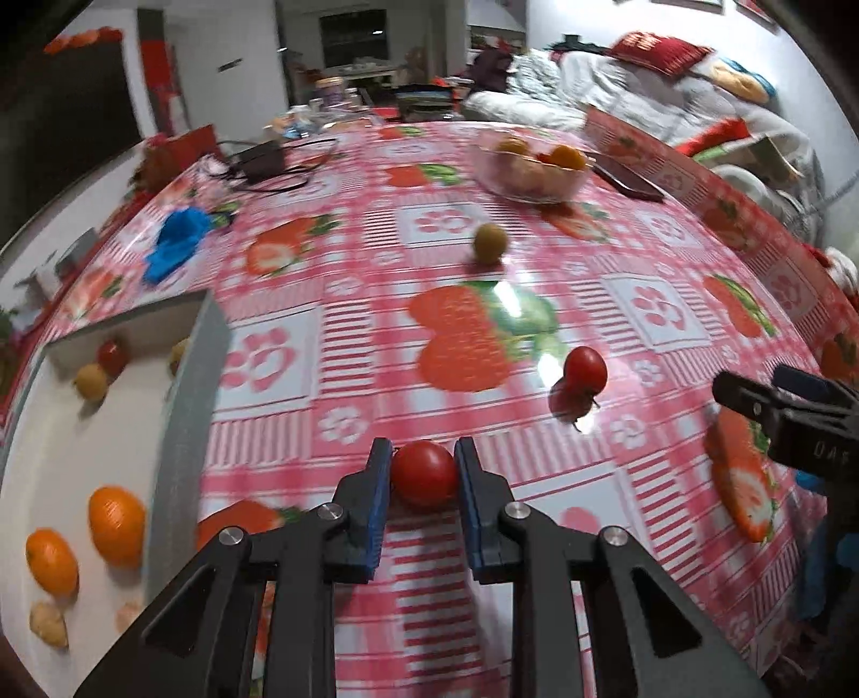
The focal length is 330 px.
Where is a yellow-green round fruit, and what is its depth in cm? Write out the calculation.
Location: (490, 243)
Opposite edges: (472, 240), (507, 249)
Size in pixels = sqrt((507 - 472)^2 + (249 - 240)^2) = 36 px
Actual size: about 2.3 cm
Distance from the camera = focal length * actual size / size in pixels = 330 * 2.3 / 36 = 21.1 cm
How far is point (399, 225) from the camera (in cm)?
24.4
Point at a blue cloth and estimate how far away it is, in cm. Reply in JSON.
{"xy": [177, 245], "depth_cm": 24.6}
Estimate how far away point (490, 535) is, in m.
0.07
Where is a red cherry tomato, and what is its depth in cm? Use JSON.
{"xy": [424, 473], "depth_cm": 10.7}
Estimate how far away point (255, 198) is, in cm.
31.8
